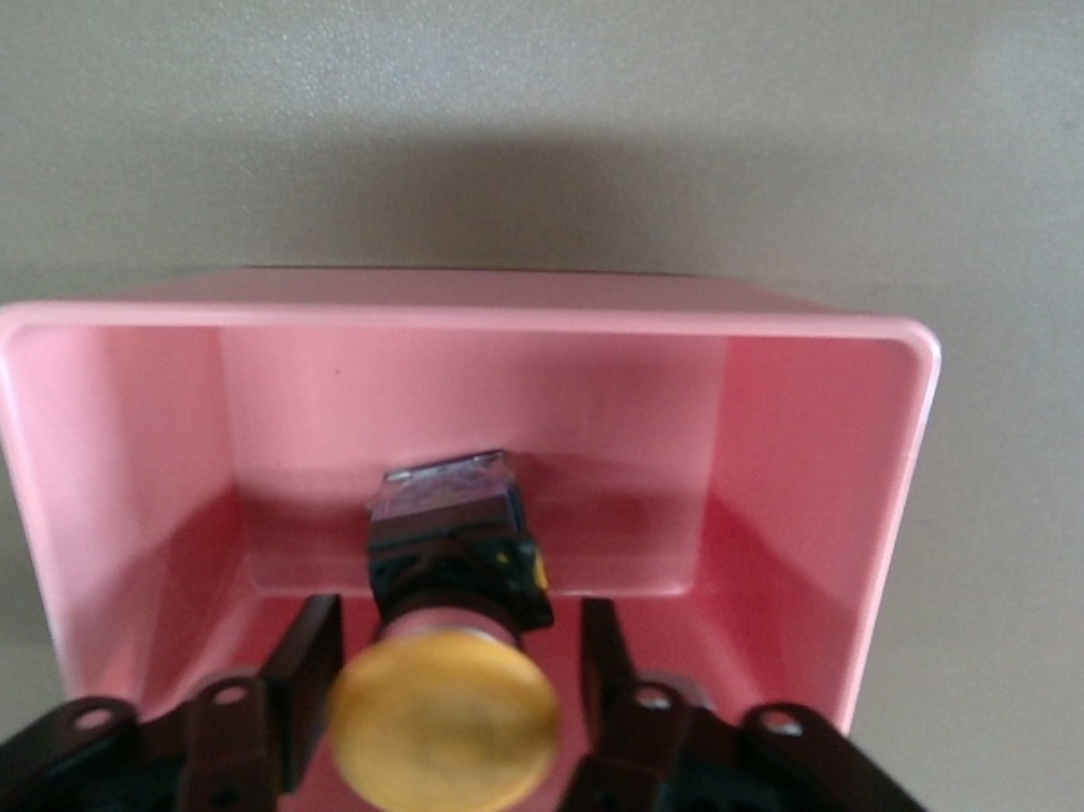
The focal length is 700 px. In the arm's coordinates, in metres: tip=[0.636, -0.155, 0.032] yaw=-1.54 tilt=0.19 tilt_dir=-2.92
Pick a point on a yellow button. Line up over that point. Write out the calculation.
Yellow button: at (444, 724)
Where the gripper would land: (467, 550)
Gap right in the image ≈ -0.002 m
Gap up in the image ≈ 0.017 m (measured in the arm's xy plane; from this camera angle, the point appears below the landing spot)
Image right, in the arm's axes = (cos(yaw), sin(yaw)) = (cos(-1.54), sin(-1.54)) = (0.031, -1.000)
Image up, in the arm's axes = (-sin(yaw), cos(yaw)) = (1.000, 0.031)
Move = gap right × image right + gap up × image up = -0.002 × (0.031, -1.000) + 0.017 × (1.000, 0.031) = (0.017, 0.003) m
Goal = tip + move = (0.636, -0.155) + (0.017, 0.003) = (0.653, -0.152) m
Distance to move = √(0.017² + 0.003²) = 0.017 m
Lined up before moving (within 0.02 m)? 0.017 < 0.02, so yes
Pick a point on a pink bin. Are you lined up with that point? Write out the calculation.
Pink bin: at (112, 470)
Where the gripper would land: (467, 550)
Gap right in the image ≈ -0.063 m
Gap up in the image ≈ 0.052 m
Image right, in the arm's axes = (cos(yaw), sin(yaw)) = (cos(-1.54), sin(-1.54)) = (0.031, -1.000)
Image up, in the arm's axes = (-sin(yaw), cos(yaw)) = (1.000, 0.031)
Move = gap right × image right + gap up × image up = -0.063 × (0.031, -1.000) + 0.052 × (1.000, 0.031) = (0.050, 0.065) m
Goal = tip + move = (0.636, -0.155) + (0.050, 0.065) = (0.686, -0.090) m
Distance to move = √(0.050² + 0.065²) = 0.082 m
Lined up (within 0.02 m)? 0.082 ≥ 0.02, so no
